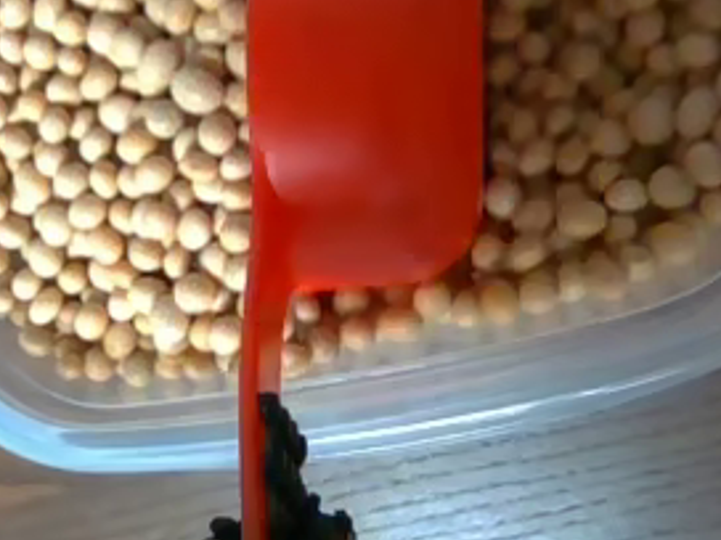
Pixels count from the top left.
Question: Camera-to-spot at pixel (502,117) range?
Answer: 137 mm.

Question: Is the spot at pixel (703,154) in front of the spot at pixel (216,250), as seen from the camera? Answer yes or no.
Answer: Yes.

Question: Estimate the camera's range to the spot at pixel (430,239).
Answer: 125 mm.

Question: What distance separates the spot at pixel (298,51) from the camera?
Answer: 116 mm.

